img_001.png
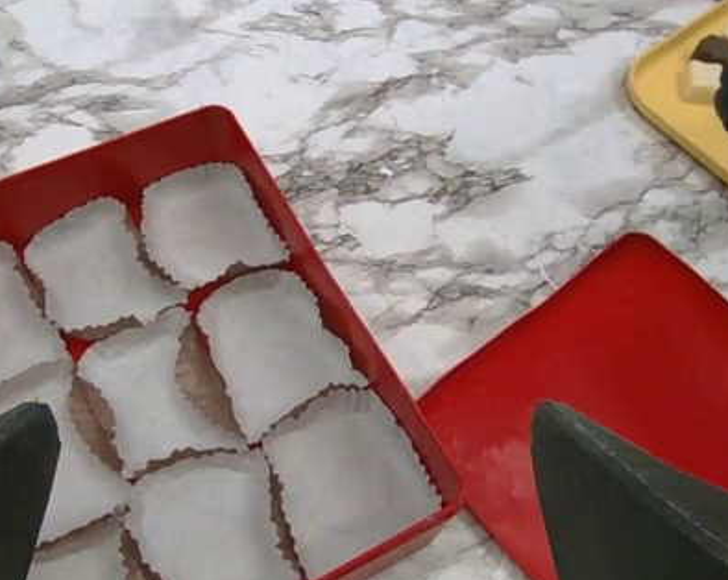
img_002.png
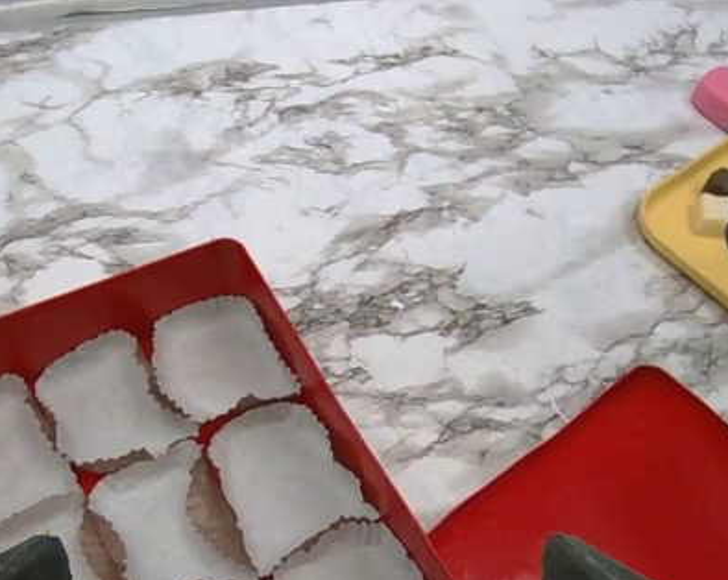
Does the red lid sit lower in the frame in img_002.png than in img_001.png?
yes
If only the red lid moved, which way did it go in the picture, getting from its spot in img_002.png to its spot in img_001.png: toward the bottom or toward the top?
toward the top
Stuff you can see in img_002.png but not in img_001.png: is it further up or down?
up
